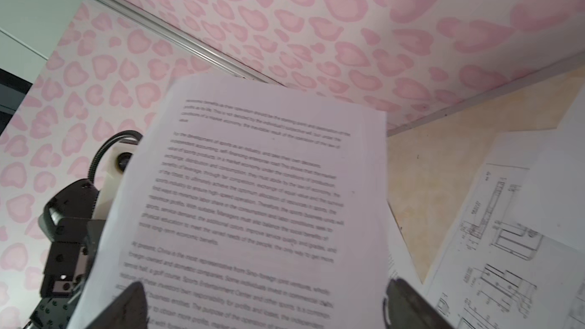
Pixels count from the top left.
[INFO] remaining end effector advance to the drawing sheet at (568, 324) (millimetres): 62
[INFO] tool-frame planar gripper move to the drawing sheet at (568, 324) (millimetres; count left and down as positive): -224, +121
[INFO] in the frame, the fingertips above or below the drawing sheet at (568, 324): above
